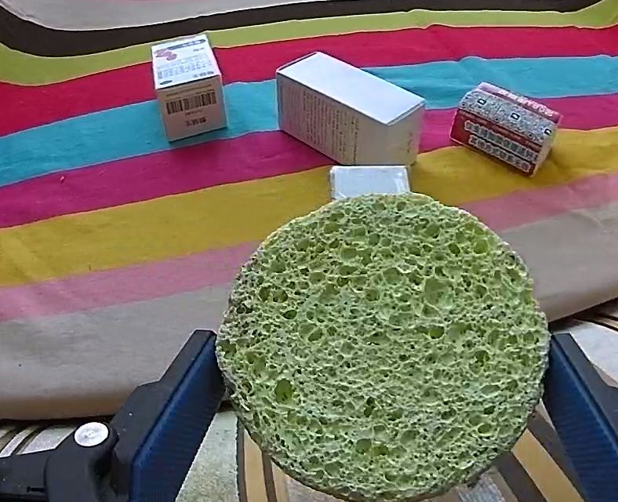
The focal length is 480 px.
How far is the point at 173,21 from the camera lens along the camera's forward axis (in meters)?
0.413

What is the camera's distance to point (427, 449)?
0.090 m

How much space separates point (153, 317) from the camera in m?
0.208

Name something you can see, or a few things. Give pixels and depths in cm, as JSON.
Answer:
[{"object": "round green sponge", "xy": [382, 349], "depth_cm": 10.2}]

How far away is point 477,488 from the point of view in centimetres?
12.7

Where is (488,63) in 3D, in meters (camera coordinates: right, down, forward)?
(0.139, -0.147, 0.341)

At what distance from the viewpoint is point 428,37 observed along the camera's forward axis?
0.374 m

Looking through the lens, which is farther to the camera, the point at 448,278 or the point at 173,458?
the point at 448,278

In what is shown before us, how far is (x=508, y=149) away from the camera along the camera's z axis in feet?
0.825

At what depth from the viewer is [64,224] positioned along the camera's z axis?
0.246 metres

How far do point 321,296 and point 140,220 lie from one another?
0.166 m

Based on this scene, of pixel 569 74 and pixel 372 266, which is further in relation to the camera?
pixel 569 74

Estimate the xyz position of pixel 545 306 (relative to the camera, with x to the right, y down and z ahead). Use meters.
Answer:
(0.108, 0.027, 0.203)

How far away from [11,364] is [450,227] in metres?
0.200

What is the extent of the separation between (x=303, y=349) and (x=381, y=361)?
17 millimetres

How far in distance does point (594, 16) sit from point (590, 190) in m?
0.322

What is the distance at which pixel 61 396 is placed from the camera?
18.5cm

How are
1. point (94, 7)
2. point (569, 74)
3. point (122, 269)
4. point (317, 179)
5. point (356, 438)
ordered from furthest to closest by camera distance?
point (94, 7) > point (569, 74) > point (317, 179) > point (122, 269) > point (356, 438)
